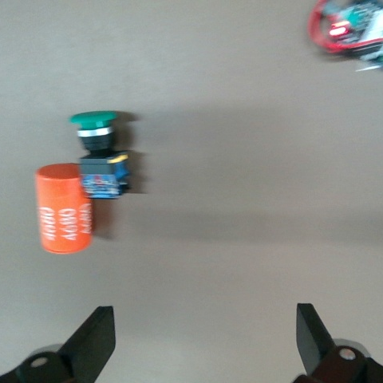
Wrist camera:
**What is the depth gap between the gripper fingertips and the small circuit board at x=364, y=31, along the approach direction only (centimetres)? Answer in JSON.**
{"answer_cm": 6}

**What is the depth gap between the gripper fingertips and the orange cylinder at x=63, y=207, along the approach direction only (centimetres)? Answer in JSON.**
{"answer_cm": 13}

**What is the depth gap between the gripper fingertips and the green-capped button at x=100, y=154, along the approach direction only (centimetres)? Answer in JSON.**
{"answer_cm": 12}

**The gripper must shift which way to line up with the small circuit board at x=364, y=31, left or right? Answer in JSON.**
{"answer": "right"}

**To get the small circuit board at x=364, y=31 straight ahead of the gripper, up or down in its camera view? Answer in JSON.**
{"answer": "up"}

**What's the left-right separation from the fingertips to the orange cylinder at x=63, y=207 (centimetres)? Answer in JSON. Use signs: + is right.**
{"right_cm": -14}

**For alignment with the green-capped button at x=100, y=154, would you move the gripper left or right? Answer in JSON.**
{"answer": "left"}

